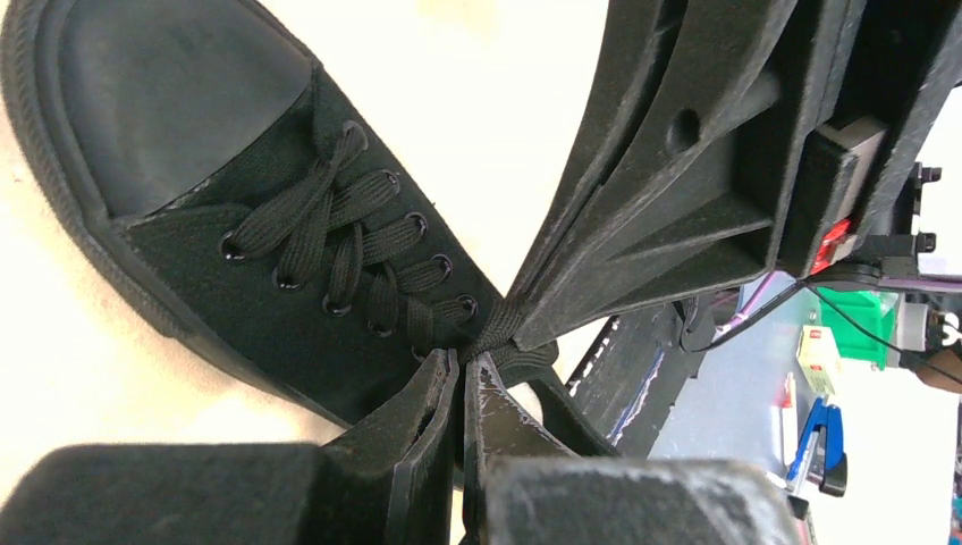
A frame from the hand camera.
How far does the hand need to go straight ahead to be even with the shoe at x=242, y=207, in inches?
Approx. 0.7 in
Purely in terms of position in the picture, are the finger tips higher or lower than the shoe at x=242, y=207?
Lower
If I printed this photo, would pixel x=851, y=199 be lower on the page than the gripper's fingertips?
No
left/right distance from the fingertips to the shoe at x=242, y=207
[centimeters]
Left by 5.7 cm
